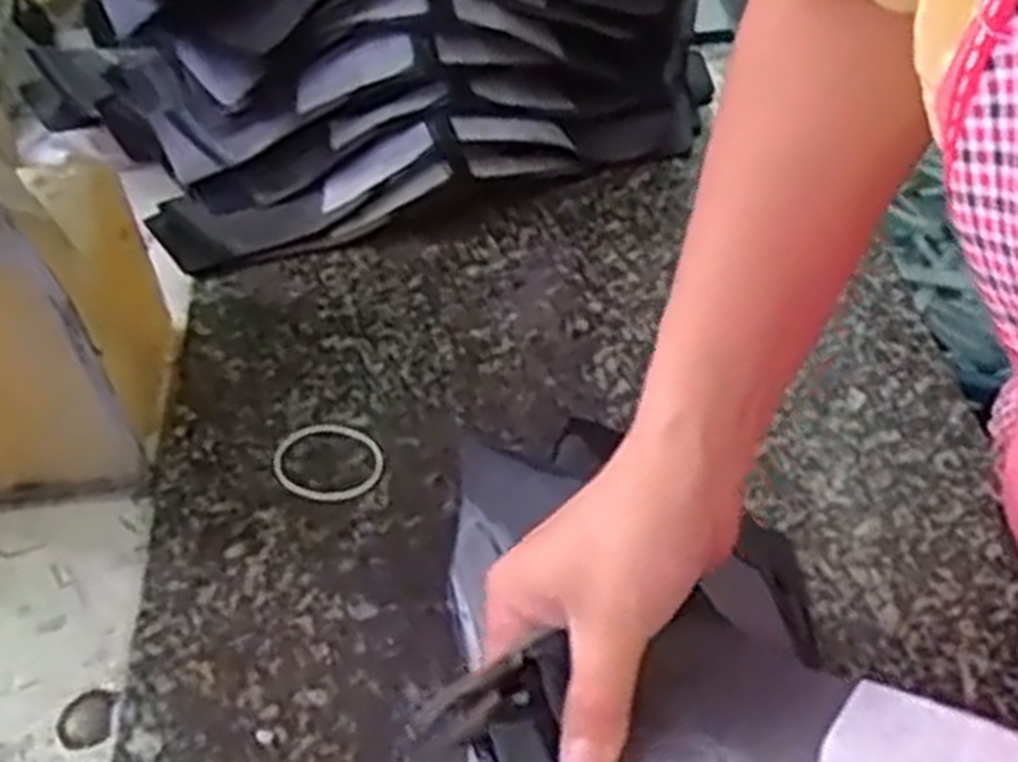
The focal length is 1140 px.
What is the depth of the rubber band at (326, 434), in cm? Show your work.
Endpoints: (271, 463), (386, 463)
Real size ≈ 5.5 cm
Size in the image = 386 - 271 = 115 px
Distance = focal length × real size / size in the image = 1140 × 5.5 / 115 = 54.5 cm
